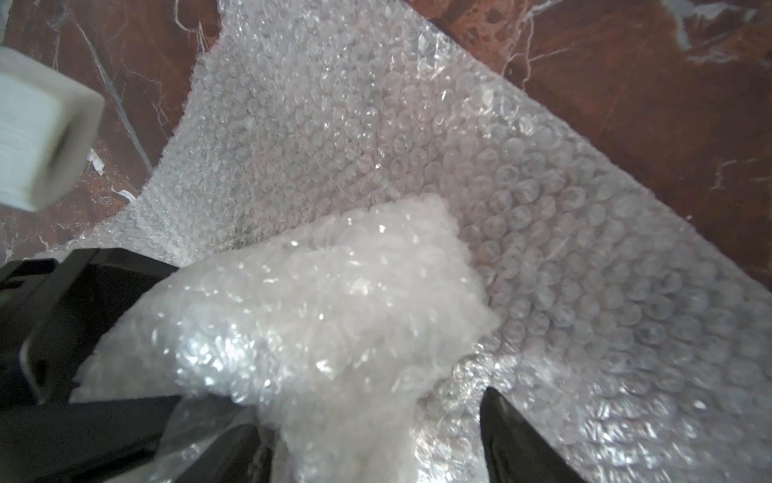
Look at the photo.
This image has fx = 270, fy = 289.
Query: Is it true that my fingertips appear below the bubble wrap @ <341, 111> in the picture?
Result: Yes.
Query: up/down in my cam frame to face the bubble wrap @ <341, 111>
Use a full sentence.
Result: In the camera picture, the jaws need to travel toward the bubble wrap @ <341, 111> by going up.
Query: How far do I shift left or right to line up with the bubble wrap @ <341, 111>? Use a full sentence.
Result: The horizontal offset in the image from the tool tip to the bubble wrap @ <341, 111> is 0.9 in to the left.
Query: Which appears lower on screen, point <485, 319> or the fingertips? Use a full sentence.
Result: The fingertips are lower in the picture.
